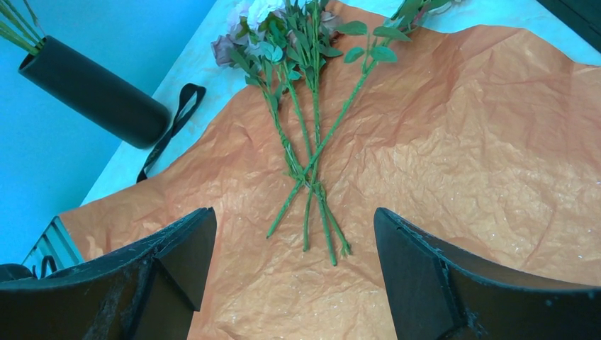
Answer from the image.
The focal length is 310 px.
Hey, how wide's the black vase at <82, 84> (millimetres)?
approx. 84 mm
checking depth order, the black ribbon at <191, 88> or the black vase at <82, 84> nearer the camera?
the black vase
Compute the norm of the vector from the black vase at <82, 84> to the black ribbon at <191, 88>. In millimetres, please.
approx. 171 mm
